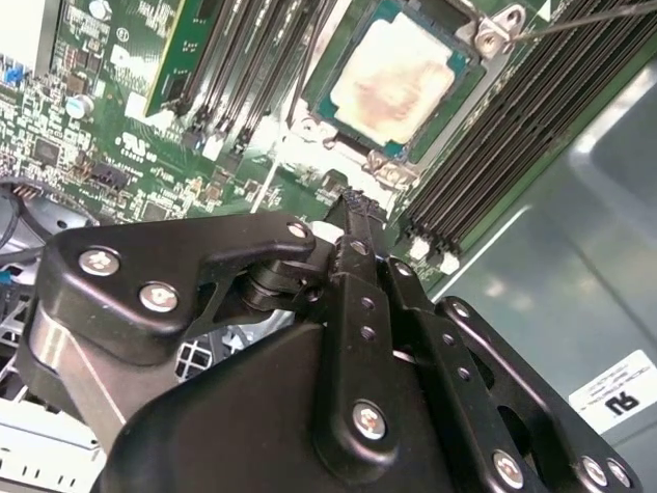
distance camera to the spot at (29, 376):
7.6 cm.
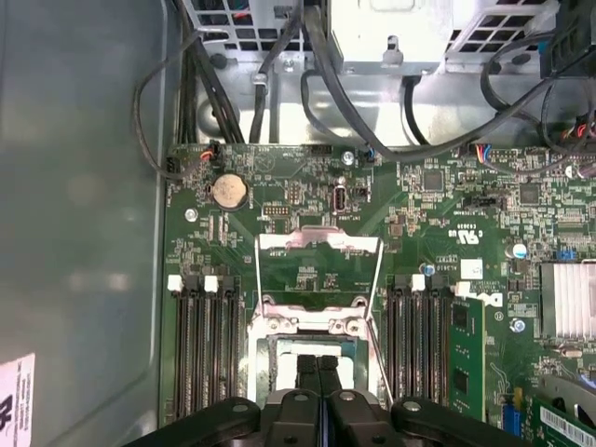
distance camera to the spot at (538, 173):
22.2 cm.
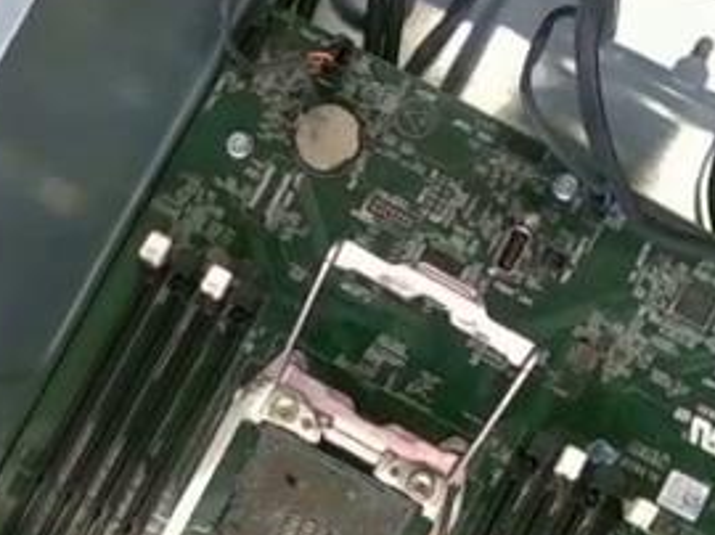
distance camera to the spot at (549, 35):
33.1 cm.
